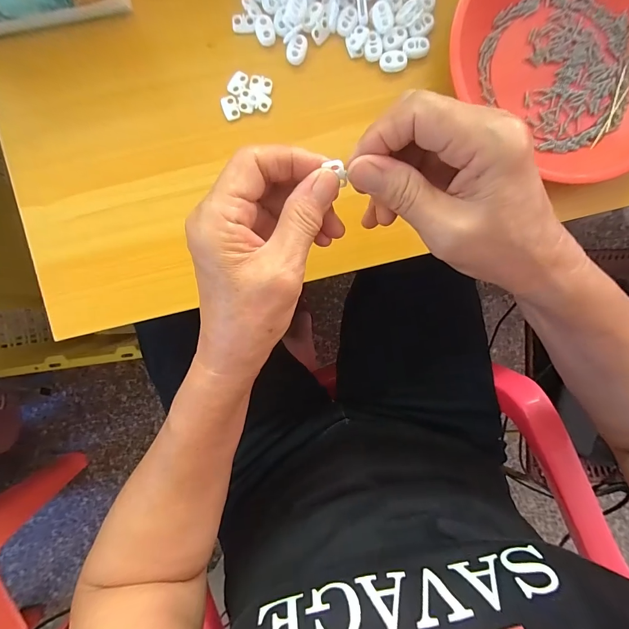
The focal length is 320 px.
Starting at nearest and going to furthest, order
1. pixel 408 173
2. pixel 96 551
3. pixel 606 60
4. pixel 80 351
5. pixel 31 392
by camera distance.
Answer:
pixel 408 173, pixel 96 551, pixel 606 60, pixel 80 351, pixel 31 392

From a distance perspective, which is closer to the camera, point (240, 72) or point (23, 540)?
point (240, 72)

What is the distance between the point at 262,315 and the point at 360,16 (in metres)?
0.265

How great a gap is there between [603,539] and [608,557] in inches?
0.59

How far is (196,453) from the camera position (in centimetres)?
21.2

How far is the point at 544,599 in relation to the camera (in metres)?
0.174

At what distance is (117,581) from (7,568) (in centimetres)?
90.8

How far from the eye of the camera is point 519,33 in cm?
26.7

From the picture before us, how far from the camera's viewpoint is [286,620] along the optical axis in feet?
0.605

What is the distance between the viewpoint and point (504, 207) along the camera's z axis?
5.93 inches

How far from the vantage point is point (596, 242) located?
0.829 meters

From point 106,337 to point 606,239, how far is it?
1175 millimetres

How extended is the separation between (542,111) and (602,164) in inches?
2.57

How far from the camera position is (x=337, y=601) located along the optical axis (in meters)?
0.191

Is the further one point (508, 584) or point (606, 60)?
point (606, 60)

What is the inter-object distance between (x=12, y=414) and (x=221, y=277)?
830 mm

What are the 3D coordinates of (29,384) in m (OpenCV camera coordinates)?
(-0.634, 0.154, 0.729)

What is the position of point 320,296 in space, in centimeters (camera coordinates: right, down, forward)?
(1.6, -4.8, 79.8)

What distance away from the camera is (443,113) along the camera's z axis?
0.475ft

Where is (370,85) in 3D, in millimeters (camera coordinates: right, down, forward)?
(47, -194, 269)

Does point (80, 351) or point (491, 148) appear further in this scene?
point (80, 351)

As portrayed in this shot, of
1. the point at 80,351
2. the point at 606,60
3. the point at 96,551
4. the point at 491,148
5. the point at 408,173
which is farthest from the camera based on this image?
the point at 80,351

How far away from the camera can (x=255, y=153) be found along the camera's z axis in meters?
0.160
